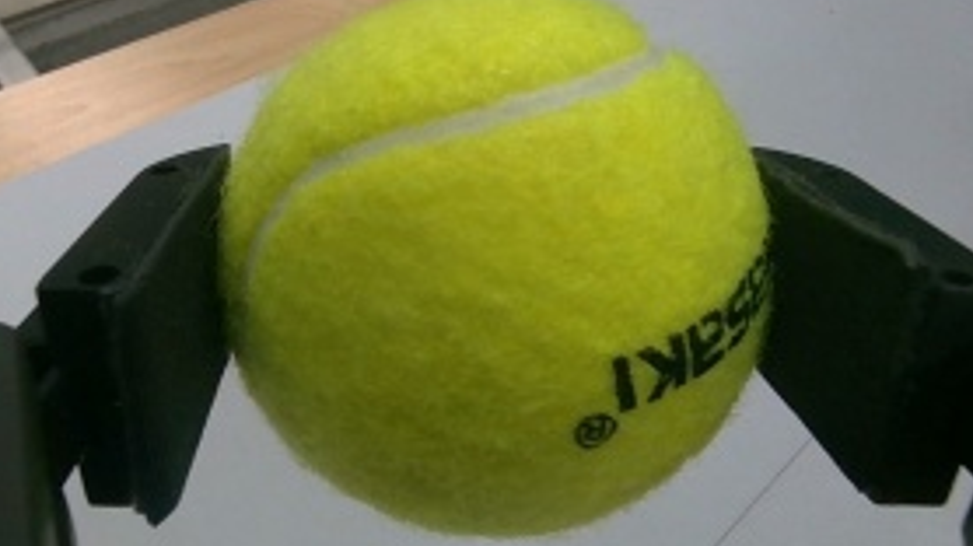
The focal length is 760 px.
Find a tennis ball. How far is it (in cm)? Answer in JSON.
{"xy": [495, 208], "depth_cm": 7.7}
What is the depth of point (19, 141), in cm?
38.3
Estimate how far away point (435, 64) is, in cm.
8.1
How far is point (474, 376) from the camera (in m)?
0.079
